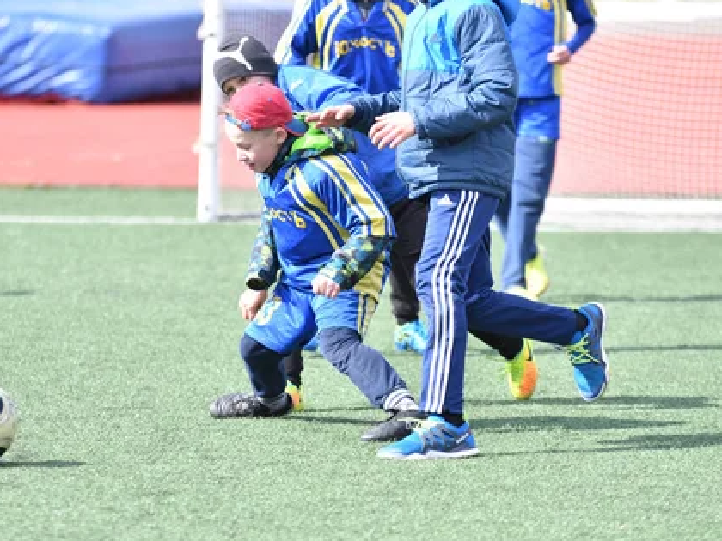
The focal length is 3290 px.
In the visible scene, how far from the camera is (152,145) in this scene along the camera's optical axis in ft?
105

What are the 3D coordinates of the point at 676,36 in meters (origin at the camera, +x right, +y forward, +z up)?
(3.91, 40.79, 2.90)

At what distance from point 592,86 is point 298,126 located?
19.7 m

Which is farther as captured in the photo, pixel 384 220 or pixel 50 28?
pixel 50 28

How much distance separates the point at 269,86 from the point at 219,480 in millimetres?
1827

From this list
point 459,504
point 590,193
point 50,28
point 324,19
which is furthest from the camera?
point 50,28

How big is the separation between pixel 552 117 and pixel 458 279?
623 centimetres

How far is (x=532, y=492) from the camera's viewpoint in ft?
33.1

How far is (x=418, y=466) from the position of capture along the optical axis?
1072 centimetres

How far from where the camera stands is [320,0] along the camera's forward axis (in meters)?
14.4

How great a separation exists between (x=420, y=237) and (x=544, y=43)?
3.22 metres

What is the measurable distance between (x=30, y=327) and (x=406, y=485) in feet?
18.9

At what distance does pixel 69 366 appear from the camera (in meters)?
13.9

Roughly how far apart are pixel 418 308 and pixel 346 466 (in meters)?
4.80

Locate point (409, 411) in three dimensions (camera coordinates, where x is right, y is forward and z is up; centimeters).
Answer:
(17, 1134, -49)

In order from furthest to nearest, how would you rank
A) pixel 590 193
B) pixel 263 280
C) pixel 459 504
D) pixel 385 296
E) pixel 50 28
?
pixel 50 28
pixel 590 193
pixel 385 296
pixel 263 280
pixel 459 504

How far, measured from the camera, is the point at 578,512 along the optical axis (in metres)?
9.61

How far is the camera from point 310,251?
38.8 ft

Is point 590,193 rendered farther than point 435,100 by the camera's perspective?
Yes

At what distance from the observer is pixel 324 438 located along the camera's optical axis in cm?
1159

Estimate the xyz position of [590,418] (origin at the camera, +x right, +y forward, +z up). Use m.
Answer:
(0.87, 12.43, -0.56)

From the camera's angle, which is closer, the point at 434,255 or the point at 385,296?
the point at 434,255

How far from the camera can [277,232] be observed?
1190cm
